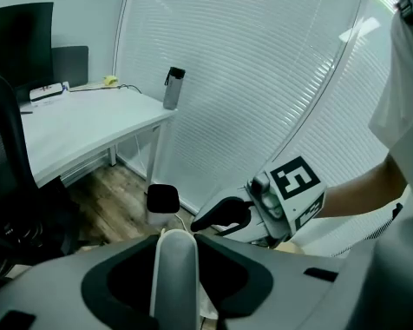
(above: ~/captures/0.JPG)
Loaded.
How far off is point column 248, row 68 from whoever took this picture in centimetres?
51.7 centimetres

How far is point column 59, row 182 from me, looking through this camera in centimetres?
36.5 centimetres

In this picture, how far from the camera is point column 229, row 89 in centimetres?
59.4 centimetres

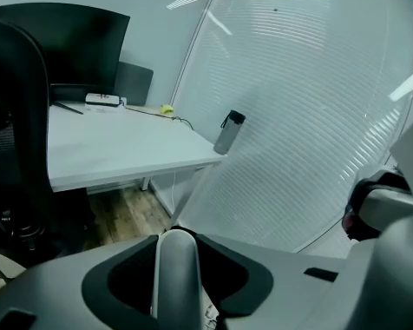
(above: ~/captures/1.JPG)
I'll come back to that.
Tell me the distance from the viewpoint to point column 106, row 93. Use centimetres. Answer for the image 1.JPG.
49.6 centimetres

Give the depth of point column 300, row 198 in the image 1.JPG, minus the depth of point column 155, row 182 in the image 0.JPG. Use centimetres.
-59.3 centimetres

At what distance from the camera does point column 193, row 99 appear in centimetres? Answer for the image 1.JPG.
82.2 centimetres

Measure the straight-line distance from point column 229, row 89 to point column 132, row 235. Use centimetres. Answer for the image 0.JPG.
110.0 centimetres

